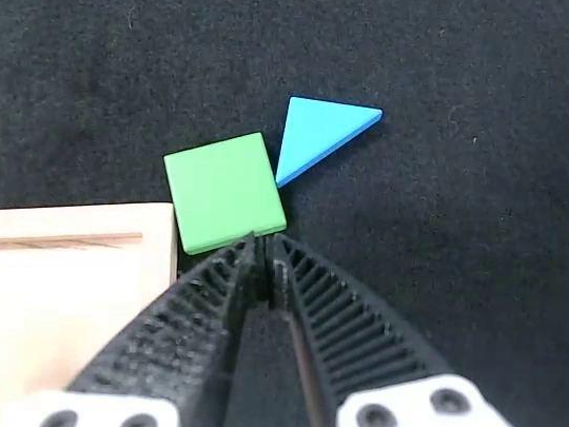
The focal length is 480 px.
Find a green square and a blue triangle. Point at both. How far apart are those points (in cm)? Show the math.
Green square: at (224, 192), depth ≈ 16.5 cm
Blue triangle: at (321, 134), depth ≈ 17.3 cm
Difference across the image ≈ 4.0 cm
Depth difference = 17.3 - 16.5 = 0.8 cm
Total distance = √(difference across the image² + depth difference²) = √(4.0² + 0.8²) = 4.1 cm
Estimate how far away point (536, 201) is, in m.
0.17
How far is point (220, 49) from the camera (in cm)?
19.2
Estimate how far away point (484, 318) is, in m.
0.16
